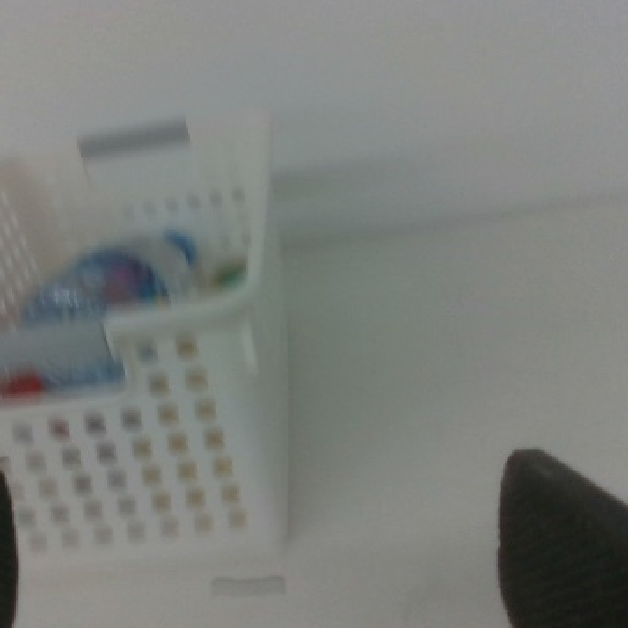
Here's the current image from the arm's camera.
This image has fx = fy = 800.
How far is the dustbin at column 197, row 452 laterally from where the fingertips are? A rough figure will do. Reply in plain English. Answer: Estimate: 17 mm left.
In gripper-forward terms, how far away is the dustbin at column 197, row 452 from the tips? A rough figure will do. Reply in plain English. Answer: 178 mm forward.
